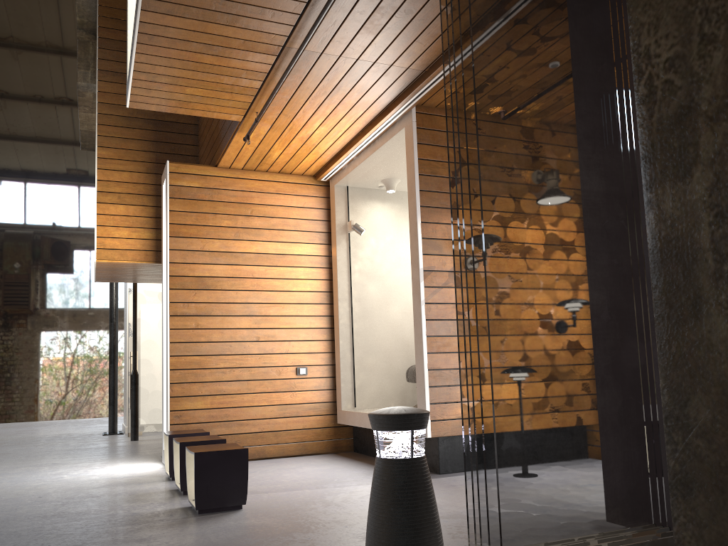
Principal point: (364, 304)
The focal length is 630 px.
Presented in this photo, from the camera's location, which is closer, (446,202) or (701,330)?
(701,330)

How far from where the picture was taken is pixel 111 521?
3.87m

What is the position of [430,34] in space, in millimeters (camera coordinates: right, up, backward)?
(441, 1791, -4177)

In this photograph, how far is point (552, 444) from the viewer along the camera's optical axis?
2446 mm

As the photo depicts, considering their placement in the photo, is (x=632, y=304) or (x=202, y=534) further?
(x=202, y=534)

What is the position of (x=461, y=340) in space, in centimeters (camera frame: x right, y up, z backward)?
(40, -15, -260)

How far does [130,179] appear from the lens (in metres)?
7.41

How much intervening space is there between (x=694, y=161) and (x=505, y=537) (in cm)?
197

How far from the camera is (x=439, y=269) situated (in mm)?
5174

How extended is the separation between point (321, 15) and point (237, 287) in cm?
338

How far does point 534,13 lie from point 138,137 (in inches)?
235

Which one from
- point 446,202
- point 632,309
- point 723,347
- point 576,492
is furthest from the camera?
point 446,202

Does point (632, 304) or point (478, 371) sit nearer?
point (478, 371)

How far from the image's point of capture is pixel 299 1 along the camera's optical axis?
3.76 m

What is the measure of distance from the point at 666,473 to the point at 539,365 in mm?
781

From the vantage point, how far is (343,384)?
671cm

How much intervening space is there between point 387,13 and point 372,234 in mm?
3309

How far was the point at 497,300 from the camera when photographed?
2423 millimetres

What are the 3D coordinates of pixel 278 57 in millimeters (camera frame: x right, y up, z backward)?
(-602, 1732, -4424)

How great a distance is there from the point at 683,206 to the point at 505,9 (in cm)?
227

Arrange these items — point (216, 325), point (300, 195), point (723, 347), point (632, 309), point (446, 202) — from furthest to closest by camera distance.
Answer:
point (300, 195) → point (216, 325) → point (446, 202) → point (632, 309) → point (723, 347)

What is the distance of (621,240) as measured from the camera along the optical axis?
2.71 metres

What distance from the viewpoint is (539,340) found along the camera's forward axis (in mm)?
2480
